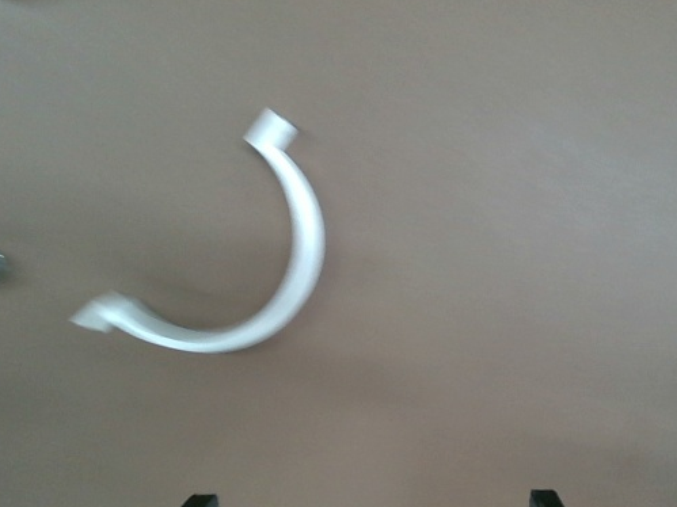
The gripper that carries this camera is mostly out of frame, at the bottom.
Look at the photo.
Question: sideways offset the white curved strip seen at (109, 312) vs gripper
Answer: 19.6 cm left

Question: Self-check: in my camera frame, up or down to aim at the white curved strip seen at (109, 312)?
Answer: up

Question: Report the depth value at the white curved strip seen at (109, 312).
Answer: 35.7 cm

